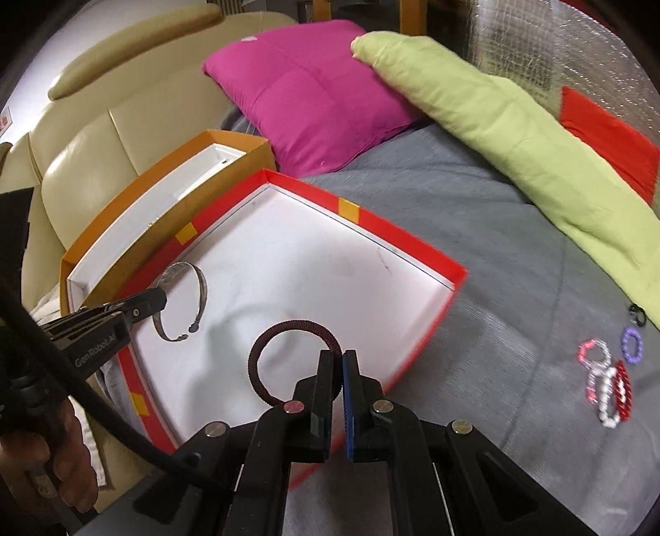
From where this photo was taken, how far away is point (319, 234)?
9.7 inches
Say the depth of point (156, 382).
7.2 inches
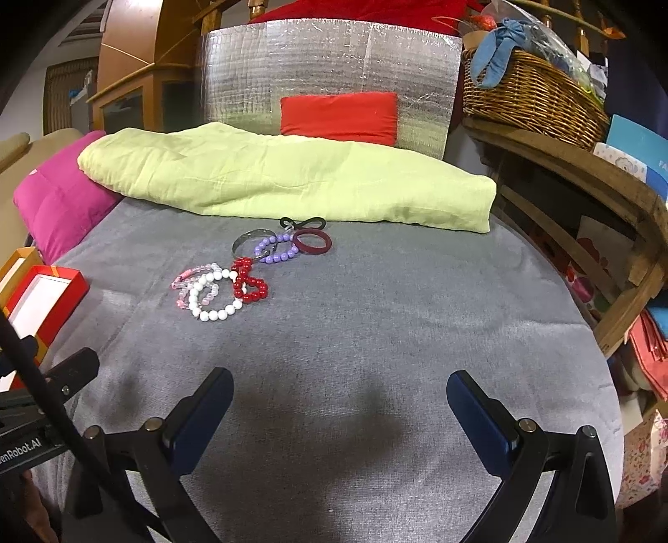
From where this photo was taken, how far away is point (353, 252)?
12.9 inches
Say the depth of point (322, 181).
15.8 inches
